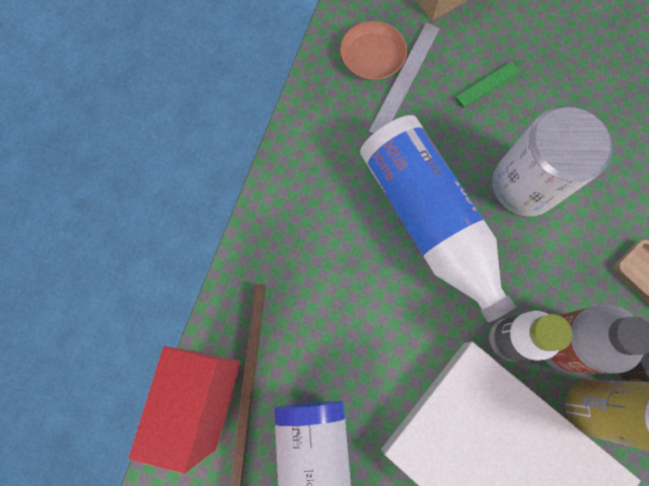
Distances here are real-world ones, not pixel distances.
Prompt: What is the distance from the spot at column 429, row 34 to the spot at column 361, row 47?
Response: 8 cm

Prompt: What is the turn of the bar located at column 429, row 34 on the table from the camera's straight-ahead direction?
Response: 26 deg

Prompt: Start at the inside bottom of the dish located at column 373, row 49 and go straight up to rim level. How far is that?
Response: 1 cm

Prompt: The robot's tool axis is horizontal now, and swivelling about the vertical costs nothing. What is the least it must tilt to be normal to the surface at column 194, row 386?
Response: 90 deg

